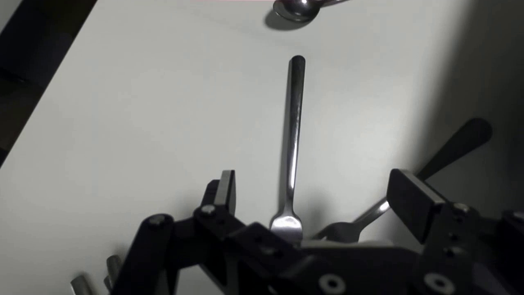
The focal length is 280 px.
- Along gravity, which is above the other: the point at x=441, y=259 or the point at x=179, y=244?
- the point at x=441, y=259
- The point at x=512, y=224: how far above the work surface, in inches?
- around 4.7 inches
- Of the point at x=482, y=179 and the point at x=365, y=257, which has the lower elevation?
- the point at x=482, y=179
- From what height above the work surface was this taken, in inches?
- around 8.9 inches
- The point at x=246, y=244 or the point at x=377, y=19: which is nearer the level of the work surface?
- the point at x=377, y=19
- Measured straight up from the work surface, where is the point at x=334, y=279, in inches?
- around 5.9 inches
